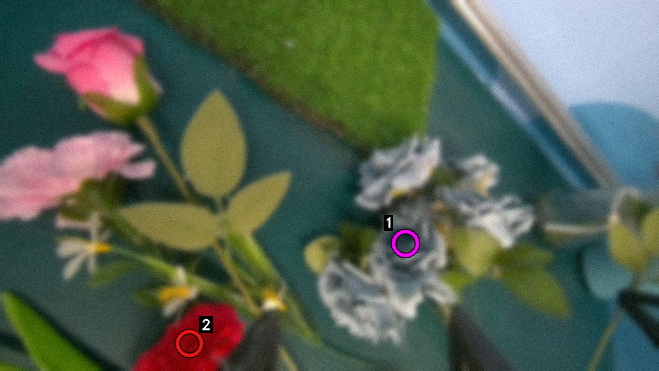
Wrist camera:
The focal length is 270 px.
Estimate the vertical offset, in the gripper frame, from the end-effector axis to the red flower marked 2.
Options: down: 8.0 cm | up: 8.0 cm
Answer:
down: 8.0 cm
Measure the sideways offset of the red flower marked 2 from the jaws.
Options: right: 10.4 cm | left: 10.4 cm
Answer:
left: 10.4 cm
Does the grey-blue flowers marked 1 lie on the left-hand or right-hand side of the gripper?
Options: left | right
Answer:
right
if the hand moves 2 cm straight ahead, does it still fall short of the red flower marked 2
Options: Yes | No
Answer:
Yes
